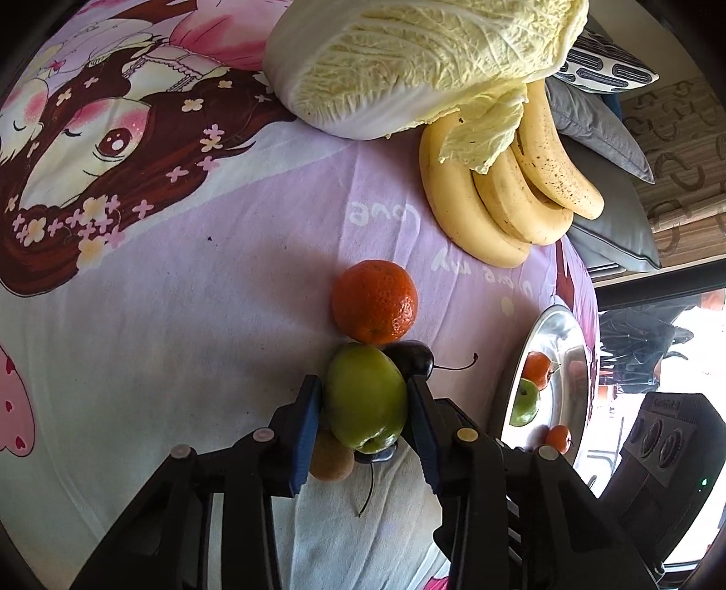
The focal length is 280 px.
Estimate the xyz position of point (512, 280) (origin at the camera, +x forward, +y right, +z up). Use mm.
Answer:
(230, 139, 29)

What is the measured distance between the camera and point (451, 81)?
0.259 feet

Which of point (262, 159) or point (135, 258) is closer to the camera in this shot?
point (135, 258)

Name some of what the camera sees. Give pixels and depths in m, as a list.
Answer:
- mandarin (375, 302): 0.112 m
- pink printed cloth (204, 318): 0.103 m
- brown longan (331, 459): 0.108 m
- green fruit (365, 400): 0.103 m
- dark cherry (411, 359): 0.137 m

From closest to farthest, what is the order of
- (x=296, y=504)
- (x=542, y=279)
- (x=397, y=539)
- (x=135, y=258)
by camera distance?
(x=135, y=258) < (x=296, y=504) < (x=397, y=539) < (x=542, y=279)

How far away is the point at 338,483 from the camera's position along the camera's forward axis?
0.405 ft

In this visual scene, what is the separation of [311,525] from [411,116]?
0.211m

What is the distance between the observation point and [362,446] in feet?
0.342

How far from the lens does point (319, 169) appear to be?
138 millimetres

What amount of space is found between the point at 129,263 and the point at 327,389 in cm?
10.3

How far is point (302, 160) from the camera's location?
0.133m

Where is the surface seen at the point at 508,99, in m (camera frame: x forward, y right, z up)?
(0.080, 0.063, 0.091)

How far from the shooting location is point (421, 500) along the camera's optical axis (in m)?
0.146

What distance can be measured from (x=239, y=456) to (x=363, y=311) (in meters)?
0.072

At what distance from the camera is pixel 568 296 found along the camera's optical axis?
1.037 ft

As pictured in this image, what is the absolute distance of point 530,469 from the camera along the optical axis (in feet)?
0.207

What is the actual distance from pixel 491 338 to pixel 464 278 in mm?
51

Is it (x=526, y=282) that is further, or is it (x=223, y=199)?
(x=526, y=282)
